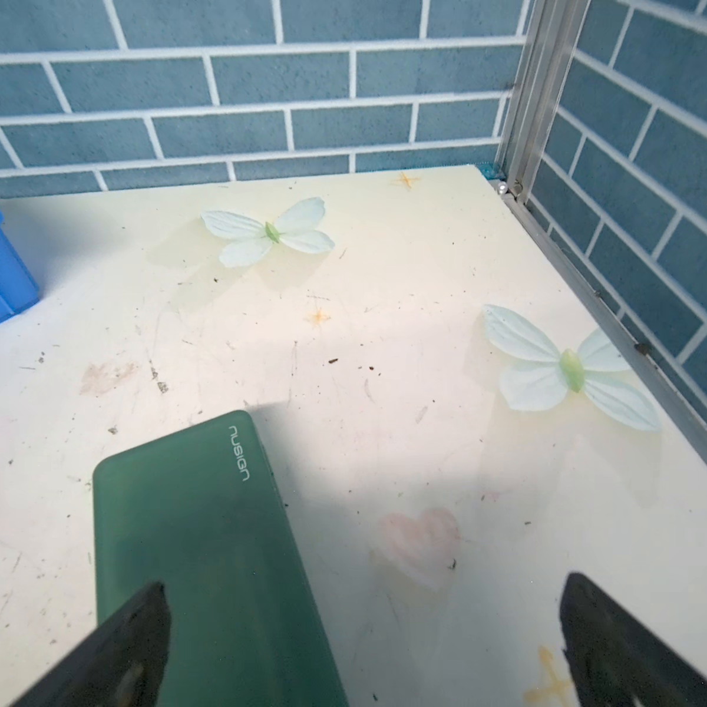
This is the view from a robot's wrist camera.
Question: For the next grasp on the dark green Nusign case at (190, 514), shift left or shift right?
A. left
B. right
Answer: A. left

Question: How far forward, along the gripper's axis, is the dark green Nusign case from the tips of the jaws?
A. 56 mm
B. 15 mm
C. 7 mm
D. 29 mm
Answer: A. 56 mm

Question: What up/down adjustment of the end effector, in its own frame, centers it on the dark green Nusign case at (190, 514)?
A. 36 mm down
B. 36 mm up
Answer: A. 36 mm down

